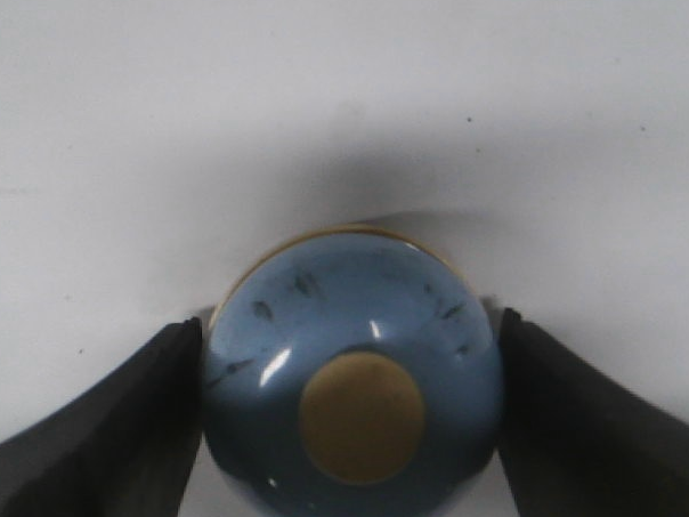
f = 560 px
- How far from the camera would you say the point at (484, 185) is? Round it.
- 13 cm
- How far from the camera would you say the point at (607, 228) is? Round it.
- 13 cm
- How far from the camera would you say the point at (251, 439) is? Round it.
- 9 cm
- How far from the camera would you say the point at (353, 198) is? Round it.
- 13 cm
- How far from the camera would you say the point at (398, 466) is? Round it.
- 9 cm
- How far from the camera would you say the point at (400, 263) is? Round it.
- 10 cm
